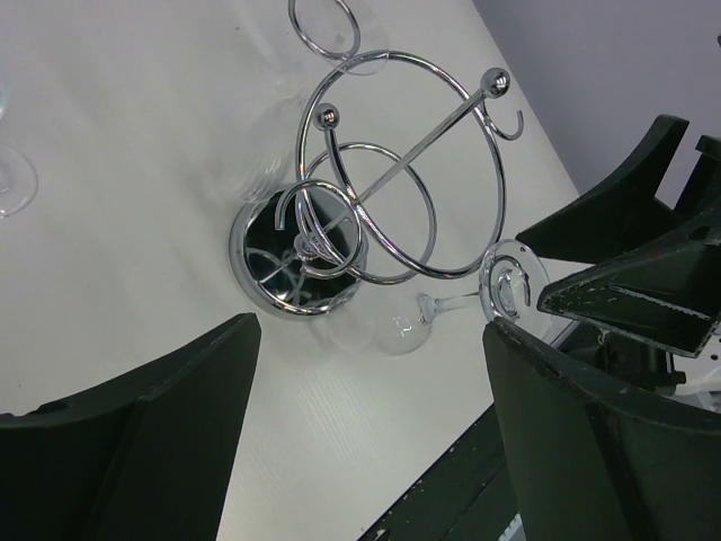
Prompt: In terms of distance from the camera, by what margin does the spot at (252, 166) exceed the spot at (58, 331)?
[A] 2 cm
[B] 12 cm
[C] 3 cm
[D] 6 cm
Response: [B]

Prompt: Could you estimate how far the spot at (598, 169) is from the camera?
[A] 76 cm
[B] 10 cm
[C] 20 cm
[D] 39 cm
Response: [A]

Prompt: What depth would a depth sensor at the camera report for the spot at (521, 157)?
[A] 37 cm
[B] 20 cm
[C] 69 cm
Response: [C]

